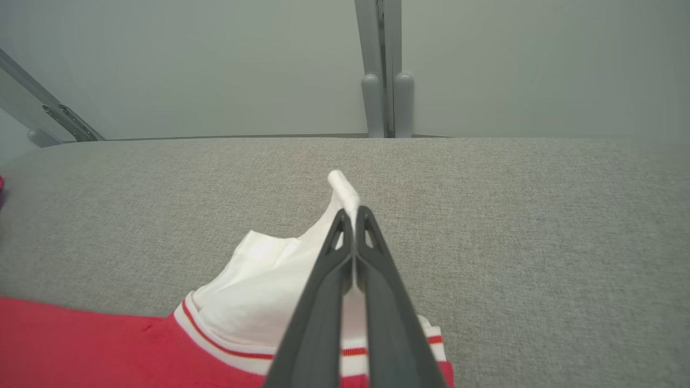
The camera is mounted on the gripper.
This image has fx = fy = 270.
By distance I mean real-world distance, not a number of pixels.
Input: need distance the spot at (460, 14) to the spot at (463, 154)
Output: ~13.2 in
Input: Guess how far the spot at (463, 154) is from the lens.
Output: ~9.5 in
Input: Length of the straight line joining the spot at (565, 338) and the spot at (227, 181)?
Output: ~11.1 in
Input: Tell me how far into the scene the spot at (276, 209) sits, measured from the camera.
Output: ~8.9 in
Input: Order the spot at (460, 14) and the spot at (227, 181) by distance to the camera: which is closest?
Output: the spot at (227, 181)
